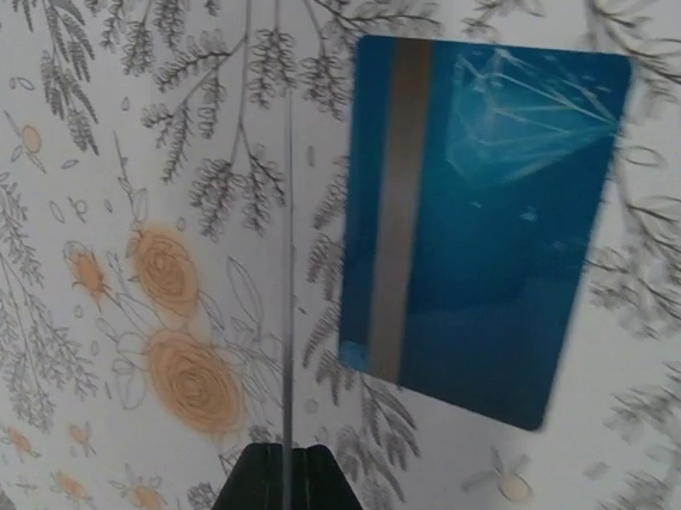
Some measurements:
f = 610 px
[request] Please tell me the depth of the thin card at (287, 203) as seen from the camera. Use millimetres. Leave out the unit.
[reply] 155
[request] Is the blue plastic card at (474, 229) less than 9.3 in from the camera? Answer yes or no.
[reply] yes
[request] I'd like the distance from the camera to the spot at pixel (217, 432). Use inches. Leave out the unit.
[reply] 8.1
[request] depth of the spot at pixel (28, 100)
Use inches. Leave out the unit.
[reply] 7.3
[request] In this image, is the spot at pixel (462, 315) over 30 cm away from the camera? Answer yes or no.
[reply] no
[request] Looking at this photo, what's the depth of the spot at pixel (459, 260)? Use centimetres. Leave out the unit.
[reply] 13.9
